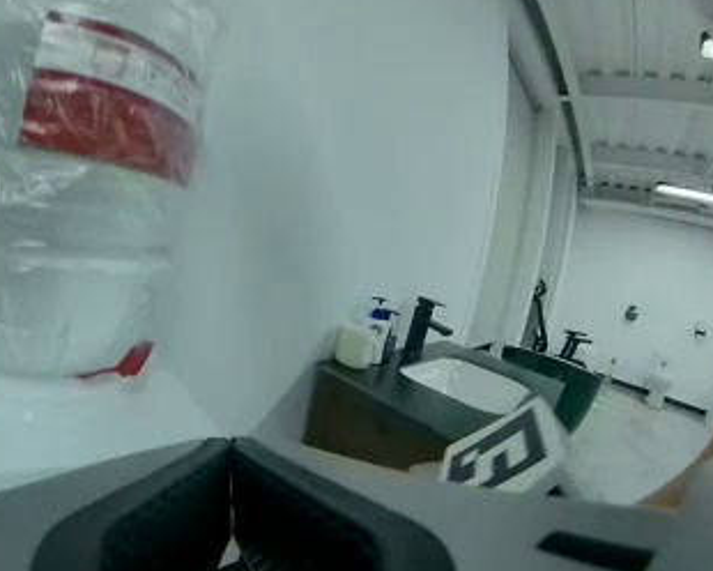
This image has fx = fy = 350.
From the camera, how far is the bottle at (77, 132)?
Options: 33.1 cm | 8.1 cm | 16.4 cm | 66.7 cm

16.4 cm

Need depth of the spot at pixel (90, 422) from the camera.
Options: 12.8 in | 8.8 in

8.8 in

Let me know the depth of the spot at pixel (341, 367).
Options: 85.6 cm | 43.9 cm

85.6 cm

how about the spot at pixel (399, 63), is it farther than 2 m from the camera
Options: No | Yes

No

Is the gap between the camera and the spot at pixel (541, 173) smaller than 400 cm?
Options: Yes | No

Yes

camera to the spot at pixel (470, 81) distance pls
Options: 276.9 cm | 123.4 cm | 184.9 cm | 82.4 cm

123.4 cm

